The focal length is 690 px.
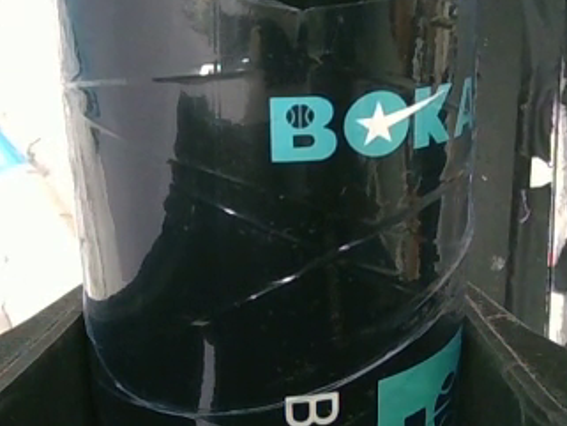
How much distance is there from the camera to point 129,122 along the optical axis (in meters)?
0.085

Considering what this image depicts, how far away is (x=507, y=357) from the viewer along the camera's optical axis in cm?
9.7

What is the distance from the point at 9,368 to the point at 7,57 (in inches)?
11.61

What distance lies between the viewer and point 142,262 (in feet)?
0.296

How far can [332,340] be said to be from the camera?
90mm

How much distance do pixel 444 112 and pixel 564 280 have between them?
264 millimetres

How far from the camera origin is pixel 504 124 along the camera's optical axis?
0.348 metres

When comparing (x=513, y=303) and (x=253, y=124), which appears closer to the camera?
(x=253, y=124)

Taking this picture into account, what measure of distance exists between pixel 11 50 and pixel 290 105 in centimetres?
31.6

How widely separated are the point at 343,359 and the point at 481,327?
0.031 metres

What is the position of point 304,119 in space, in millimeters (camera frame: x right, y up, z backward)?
(3, 11, -80)

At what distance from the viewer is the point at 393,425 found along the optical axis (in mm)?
98

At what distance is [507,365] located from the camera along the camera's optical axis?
0.309 ft

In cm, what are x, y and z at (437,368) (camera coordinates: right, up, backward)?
(2.3, -2.3, -10.1)

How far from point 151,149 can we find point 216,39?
1.6 cm

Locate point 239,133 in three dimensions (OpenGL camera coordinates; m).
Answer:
(-0.005, 0.009, -0.081)

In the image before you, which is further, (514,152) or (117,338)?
(514,152)

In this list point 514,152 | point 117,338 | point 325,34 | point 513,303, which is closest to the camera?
point 325,34

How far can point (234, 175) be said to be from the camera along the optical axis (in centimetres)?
8.2

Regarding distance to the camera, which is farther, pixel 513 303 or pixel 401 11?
pixel 513 303

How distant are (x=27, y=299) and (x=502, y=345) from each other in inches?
10.43

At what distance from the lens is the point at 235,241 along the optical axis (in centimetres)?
8.5

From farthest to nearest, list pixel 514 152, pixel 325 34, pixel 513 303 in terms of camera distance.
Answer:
pixel 514 152
pixel 513 303
pixel 325 34
